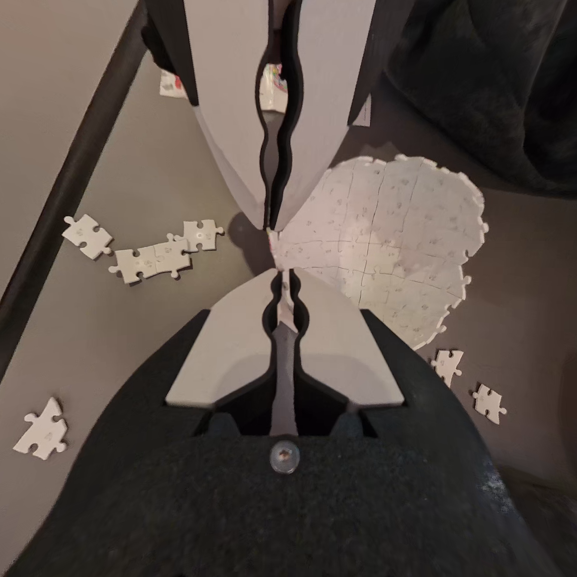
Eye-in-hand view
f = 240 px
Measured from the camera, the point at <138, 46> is 23 cm away.
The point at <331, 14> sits 8 cm from the camera.
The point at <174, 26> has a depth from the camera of 8 cm.
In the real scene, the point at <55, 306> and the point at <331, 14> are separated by 25 cm, point to point.
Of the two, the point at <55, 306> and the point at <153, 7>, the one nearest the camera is the point at <153, 7>.
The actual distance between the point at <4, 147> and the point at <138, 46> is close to 15 cm.
